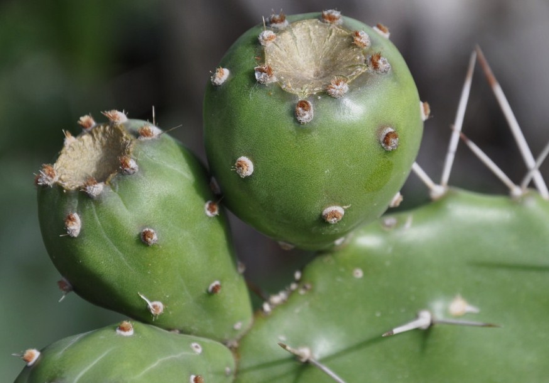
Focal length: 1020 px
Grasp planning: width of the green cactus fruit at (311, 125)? approx. 3.9 centimetres
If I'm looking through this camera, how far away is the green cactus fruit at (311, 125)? approx. 17.6 centimetres
